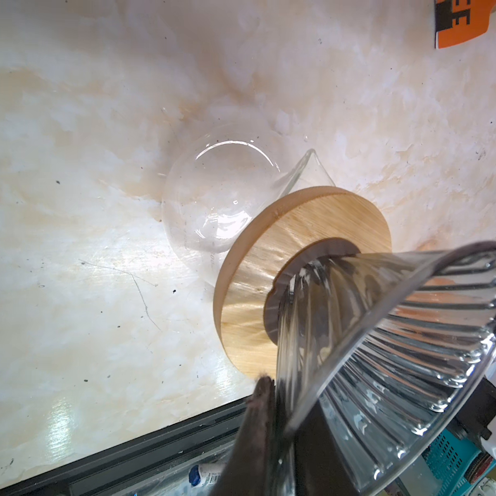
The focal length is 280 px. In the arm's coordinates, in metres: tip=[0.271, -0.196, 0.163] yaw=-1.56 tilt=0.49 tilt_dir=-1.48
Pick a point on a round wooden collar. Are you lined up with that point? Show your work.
Round wooden collar: at (322, 212)
Where the gripper would land: (240, 328)
Gap right in the image ≈ 0.040 m
Gap up in the image ≈ 0.044 m
Image right, in the arm's axes = (cos(yaw), sin(yaw)) = (cos(-1.56), sin(-1.56)) = (0.011, -1.000)
Image up, in the arm's axes = (-sin(yaw), cos(yaw)) = (1.000, 0.011)
Move = gap right · image right + gap up · image up = 0.040 · (0.011, -1.000) + 0.044 · (1.000, 0.011) = (0.044, -0.040) m
New position = tip + move = (0.271, -0.196) + (0.044, -0.040) = (0.315, -0.236) m
Length of the move = √(0.044² + (-0.040)²) = 0.059 m
Lined up (within 0.02 m)? 0.059 ≥ 0.02, so no
